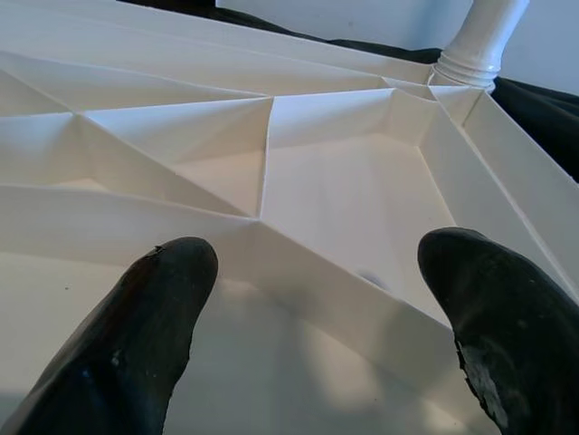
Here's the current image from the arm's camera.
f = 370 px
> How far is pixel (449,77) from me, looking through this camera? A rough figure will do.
0.33 meters
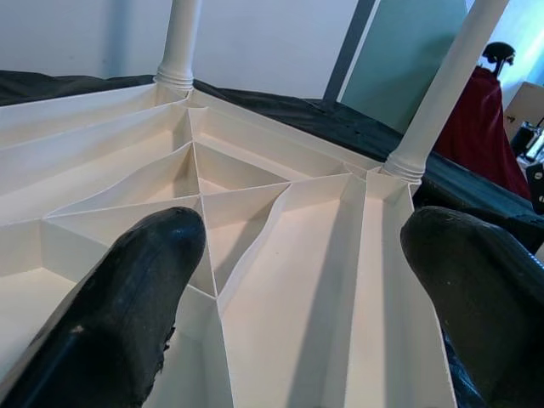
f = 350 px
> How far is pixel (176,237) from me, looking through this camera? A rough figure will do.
0.08 meters
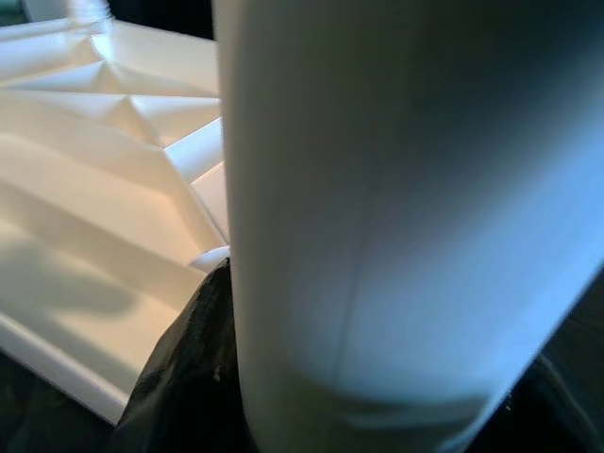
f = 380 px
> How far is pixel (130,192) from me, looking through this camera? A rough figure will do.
0.22 meters
